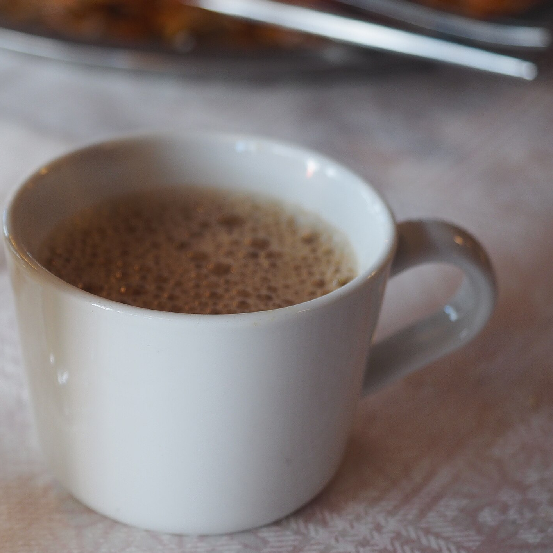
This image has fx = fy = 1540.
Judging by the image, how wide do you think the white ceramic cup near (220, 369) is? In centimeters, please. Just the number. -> 9.0
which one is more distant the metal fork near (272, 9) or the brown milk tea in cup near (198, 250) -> metal fork
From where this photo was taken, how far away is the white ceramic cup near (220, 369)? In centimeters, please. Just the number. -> 33.0
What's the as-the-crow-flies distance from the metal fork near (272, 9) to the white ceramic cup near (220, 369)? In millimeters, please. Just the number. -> 248
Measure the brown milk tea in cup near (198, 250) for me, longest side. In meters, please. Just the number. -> 0.076
